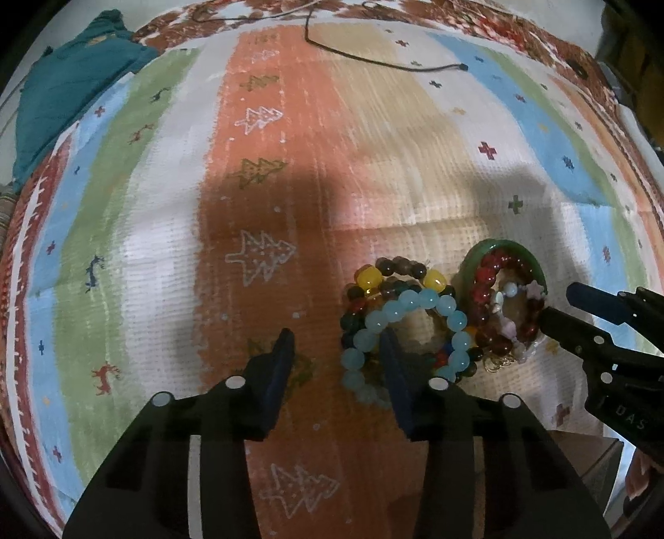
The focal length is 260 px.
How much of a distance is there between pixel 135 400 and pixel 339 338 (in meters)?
0.140

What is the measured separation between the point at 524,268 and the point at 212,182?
225 mm

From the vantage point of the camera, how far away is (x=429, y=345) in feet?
0.434

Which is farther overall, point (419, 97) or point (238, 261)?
point (419, 97)

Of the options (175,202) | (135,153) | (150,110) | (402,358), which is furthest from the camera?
(150,110)

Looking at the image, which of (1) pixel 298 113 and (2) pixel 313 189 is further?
(1) pixel 298 113

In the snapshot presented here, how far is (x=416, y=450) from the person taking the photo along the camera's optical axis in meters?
0.111

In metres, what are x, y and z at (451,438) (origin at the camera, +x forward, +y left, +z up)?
(0.052, -0.031, -0.044)

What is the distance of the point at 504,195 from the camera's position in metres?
0.161

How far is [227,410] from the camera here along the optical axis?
0.064 m

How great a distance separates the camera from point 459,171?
0.166 metres

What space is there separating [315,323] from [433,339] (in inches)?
2.61

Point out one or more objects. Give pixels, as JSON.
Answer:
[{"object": "pale blue bead bracelet", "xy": [415, 319]}]

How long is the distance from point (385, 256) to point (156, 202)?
166mm

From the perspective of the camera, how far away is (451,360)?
0.117 meters

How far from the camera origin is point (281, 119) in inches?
7.05

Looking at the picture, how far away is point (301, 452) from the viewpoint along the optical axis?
0.349 ft

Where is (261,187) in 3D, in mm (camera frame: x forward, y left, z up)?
(155, 49, 56)
